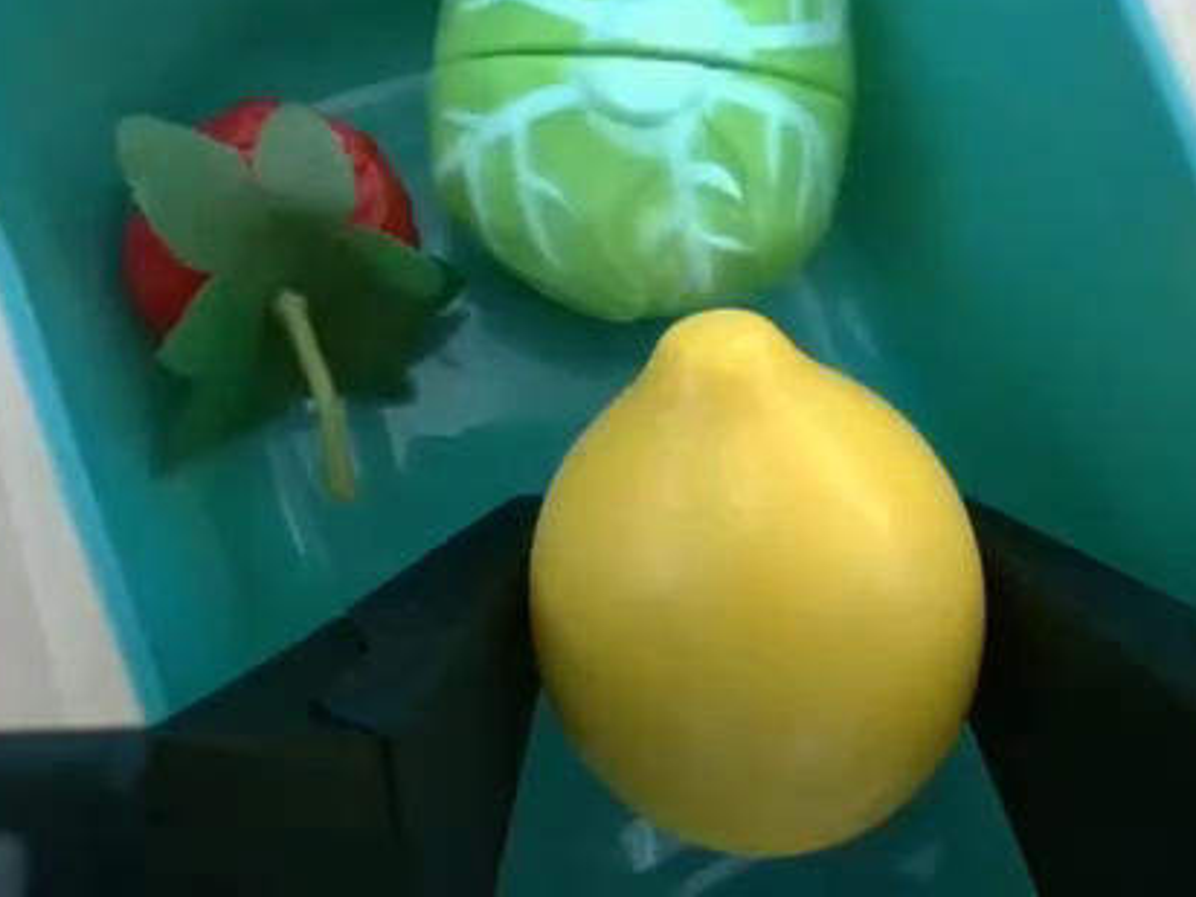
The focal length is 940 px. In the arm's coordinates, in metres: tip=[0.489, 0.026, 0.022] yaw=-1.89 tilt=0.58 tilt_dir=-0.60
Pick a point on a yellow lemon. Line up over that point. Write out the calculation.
Yellow lemon: pixel (759, 582)
Going straight down, the gripper lands at: (750, 547)
Gap right in the picture ≈ -0.007 m
Gap up in the picture ≈ -0.003 m
Picture right, in the arm's axes = (cos(yaw), sin(yaw)) = (cos(-1.89), sin(-1.89)) = (-0.314, -0.949)
Picture up, in the arm's axes = (-sin(yaw), cos(yaw)) = (0.949, -0.314)
Move = gap right * picture right + gap up * picture up = -0.007 * (-0.314, -0.949) + (-0.003) * (0.949, -0.314) = (-0.001, 0.008) m
Target = tip + move = (0.489, 0.026) + (-0.001, 0.008) = (0.488, 0.034) m
Length of the move = sqrt((-0.001)^2 + 0.008^2) = 0.008 m
Already lined up (within 0.02 m)? 0.008 < 0.02, so yes
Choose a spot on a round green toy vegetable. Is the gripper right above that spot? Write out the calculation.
Round green toy vegetable: pixel (642, 85)
Going straight down, the gripper lands at: (750, 547)
Gap right in the picture ≈ -0.016 m
Gap up in the picture ≈ 0.044 m
Picture right, in the arm's axes = (cos(yaw), sin(yaw)) = (cos(-1.89), sin(-1.89)) = (-0.314, -0.949)
Picture up, in the arm's axes = (-sin(yaw), cos(yaw)) = (0.949, -0.314)
Move = gap right * picture right + gap up * picture up = -0.016 * (-0.314, -0.949) + 0.044 * (0.949, -0.314) = (0.047, 0.001) m
Target = tip + move = (0.489, 0.026) + (0.047, 0.001) = (0.536, 0.027) m
Length of the move = sqrt(0.047^2 + 0.001^2) = 0.047 m
Lined up (within 0.02 m)? 0.047 >= 0.02, so no
